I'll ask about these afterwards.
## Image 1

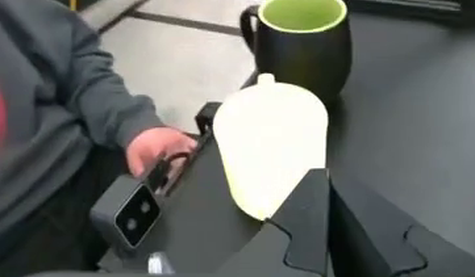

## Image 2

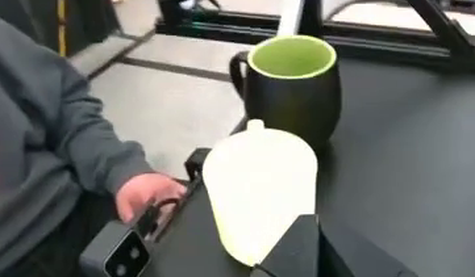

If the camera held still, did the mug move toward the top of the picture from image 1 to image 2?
No.
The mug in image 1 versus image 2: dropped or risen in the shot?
Risen.
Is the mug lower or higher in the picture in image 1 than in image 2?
Higher.
